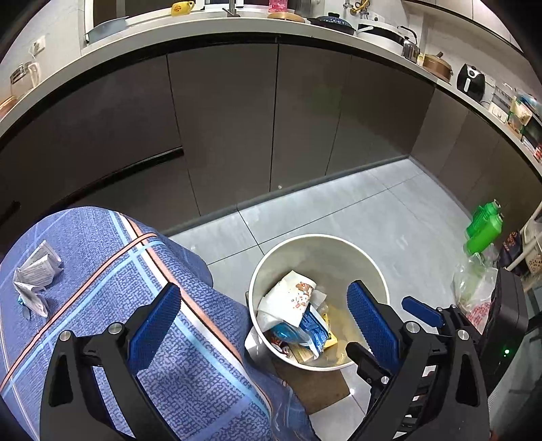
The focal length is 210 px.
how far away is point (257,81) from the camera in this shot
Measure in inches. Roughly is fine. About 21 in
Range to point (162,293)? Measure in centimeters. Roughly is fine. About 9 cm
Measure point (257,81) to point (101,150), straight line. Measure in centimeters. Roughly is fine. About 53 cm
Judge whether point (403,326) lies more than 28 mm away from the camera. Yes
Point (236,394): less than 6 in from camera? Yes
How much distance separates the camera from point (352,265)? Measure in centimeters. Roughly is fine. About 31 cm
